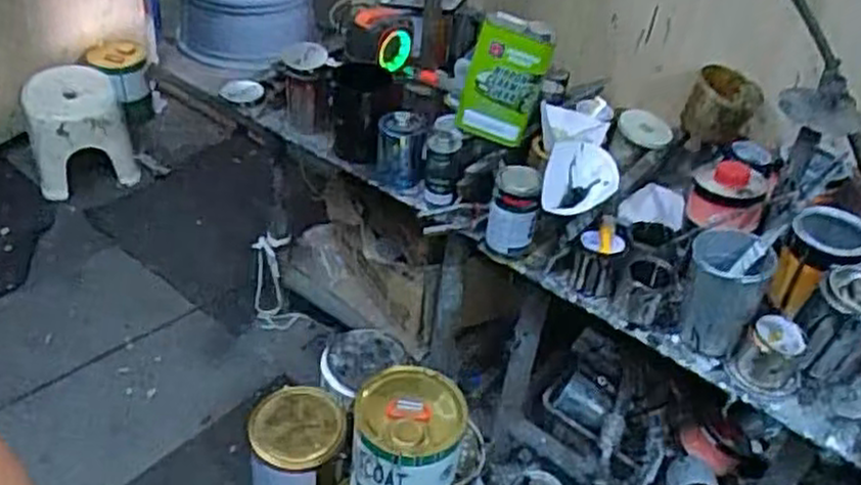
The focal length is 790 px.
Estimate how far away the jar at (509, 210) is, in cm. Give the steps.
Edge pixels: (522, 165), (503, 255)
Physical size: about 13.9 cm
Size in pixels = sqrt((522 - 503)^2 + (255 - 165)^2) = 92 px
Depth = focal length * physical size / size in pixels = 790 * 13.9 / 92 = 119.4 cm
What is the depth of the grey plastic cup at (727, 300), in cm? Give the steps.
Edge pixels: (737, 230), (716, 358)
Physical size: about 17.8 cm
Size in pixels = sqrt((737 - 716)^2 + (358 - 230)^2) = 130 px
Depth = focal length * physical size / size in pixels = 790 * 17.8 / 130 = 108.2 cm
